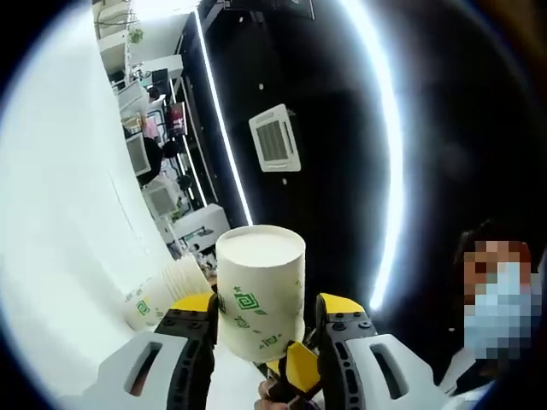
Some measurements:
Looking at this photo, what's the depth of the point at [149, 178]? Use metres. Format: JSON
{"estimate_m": 1.8}
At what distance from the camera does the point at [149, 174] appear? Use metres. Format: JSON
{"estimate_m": 1.8}
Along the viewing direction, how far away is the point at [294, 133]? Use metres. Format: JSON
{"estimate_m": 2.2}
